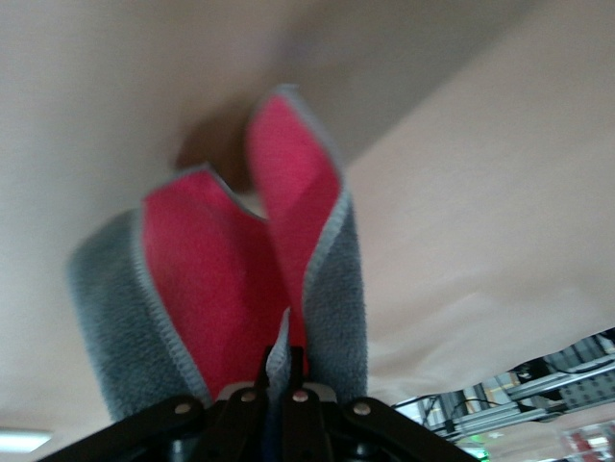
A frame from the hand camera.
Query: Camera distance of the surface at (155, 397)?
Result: It's 14.2 centimeters away.
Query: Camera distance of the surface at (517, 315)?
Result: It's 52.1 centimeters away.
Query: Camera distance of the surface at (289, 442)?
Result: It's 9.0 centimeters away.
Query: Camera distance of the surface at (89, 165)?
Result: It's 26.1 centimeters away.
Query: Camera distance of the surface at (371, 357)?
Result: It's 57.6 centimeters away.
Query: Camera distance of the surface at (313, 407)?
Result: It's 11.1 centimeters away.
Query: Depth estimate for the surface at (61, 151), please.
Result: It's 25.0 centimeters away.
